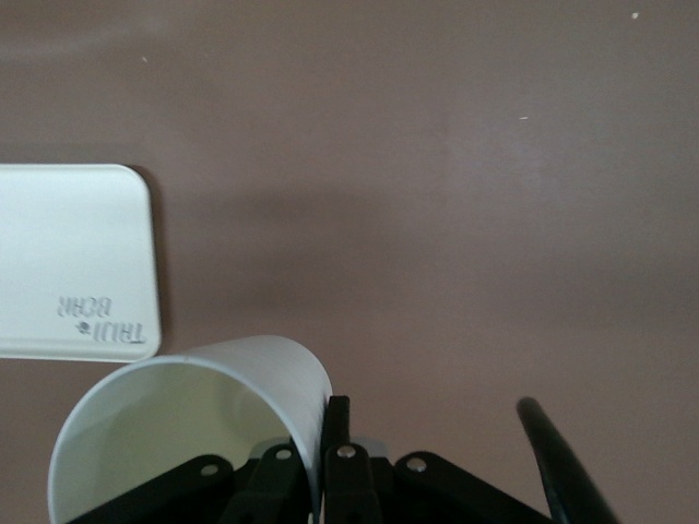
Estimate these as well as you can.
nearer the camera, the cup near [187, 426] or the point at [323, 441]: the point at [323, 441]
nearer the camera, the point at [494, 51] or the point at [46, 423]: the point at [494, 51]
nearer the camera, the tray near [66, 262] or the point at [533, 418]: the point at [533, 418]
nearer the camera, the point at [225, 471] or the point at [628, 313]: the point at [225, 471]
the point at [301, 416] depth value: 5 inches
